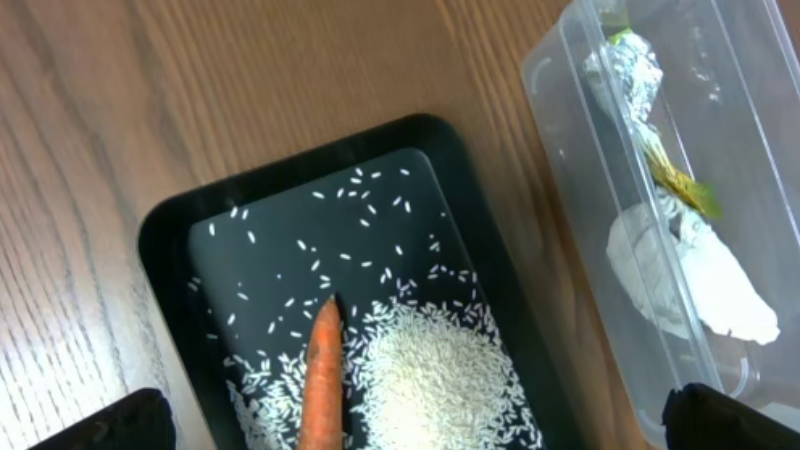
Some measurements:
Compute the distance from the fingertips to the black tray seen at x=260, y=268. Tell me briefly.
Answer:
23.2 centimetres away.
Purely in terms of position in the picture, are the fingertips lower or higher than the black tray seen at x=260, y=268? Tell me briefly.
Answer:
In the picture, the fingertips appear lower than the black tray seen at x=260, y=268.
